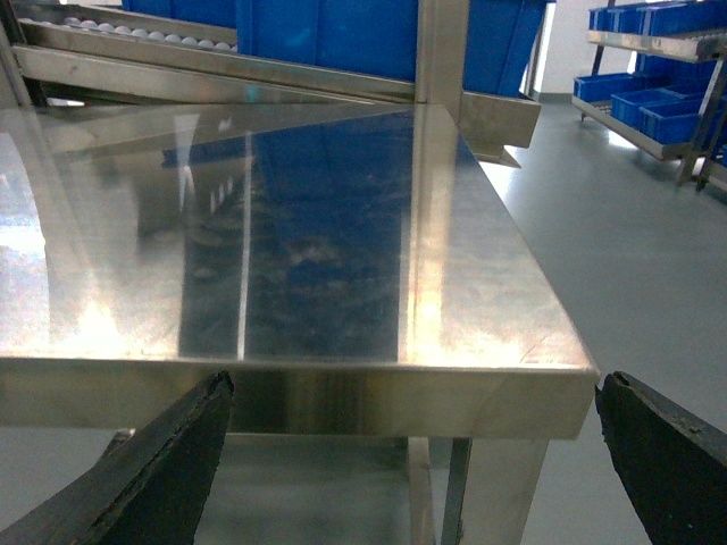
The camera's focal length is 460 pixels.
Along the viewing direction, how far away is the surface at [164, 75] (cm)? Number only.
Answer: 66.3
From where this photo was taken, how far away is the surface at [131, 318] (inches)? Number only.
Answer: 8.0
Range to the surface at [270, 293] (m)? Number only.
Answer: 0.222
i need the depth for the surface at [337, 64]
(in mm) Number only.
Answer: 716
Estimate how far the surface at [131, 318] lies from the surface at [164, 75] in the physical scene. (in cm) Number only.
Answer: 59.3
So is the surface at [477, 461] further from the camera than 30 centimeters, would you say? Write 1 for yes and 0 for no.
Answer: 0
